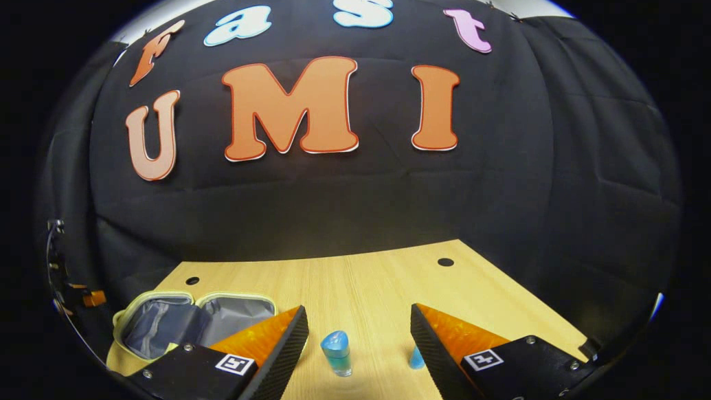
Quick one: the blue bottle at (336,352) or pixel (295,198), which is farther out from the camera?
pixel (295,198)

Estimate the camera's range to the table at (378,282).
22.5 inches

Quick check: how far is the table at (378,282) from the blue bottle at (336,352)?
13.9 inches

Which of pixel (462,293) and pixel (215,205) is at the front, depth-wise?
pixel (462,293)

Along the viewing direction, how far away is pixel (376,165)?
24.4 inches

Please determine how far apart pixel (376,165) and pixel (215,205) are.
19.9 inches

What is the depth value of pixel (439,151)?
25.0 inches

